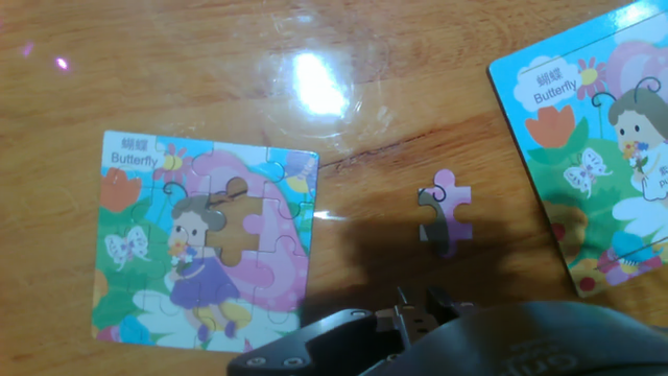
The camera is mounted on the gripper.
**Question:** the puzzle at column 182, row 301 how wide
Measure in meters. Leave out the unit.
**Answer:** 0.120

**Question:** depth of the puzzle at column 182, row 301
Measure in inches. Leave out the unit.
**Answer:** 10.8

